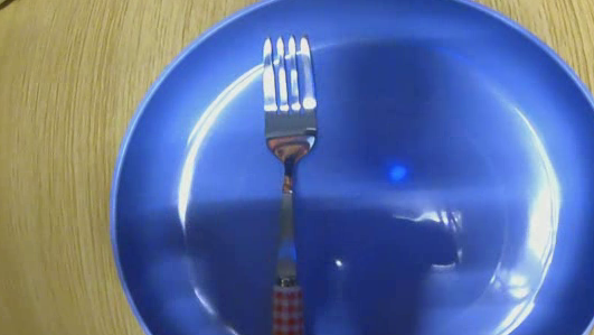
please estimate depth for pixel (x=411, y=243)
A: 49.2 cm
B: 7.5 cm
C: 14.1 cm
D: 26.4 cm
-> C
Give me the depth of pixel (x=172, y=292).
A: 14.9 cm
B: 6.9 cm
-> A
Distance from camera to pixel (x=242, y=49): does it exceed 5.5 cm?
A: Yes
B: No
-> A
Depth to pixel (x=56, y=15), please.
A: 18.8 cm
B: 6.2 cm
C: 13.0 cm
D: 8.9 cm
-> A
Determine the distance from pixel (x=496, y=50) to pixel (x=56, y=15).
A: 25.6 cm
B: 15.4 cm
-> A
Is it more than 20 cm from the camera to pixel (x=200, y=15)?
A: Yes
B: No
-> B
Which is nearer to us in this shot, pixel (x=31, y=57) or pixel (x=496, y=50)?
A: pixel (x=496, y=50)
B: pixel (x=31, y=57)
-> A
